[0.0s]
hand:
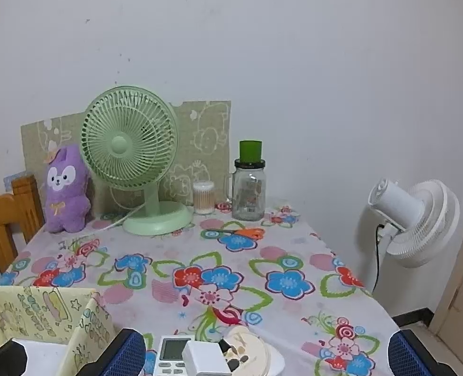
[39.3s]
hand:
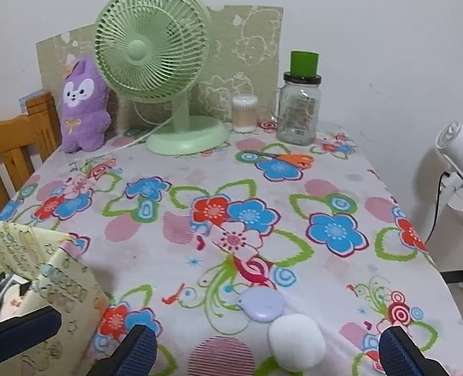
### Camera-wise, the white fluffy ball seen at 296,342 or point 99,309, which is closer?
The white fluffy ball seen at 296,342.

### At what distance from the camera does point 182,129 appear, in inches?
23.0 inches.

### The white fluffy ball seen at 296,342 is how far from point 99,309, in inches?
7.5 inches.

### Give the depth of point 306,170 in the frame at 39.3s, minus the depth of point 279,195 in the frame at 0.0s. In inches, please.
-14.3 inches.

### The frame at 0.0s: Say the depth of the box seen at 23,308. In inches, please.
11.4 inches.

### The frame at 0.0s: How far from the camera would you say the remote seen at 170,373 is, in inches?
10.0 inches.

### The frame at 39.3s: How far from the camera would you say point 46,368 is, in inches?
6.4 inches.

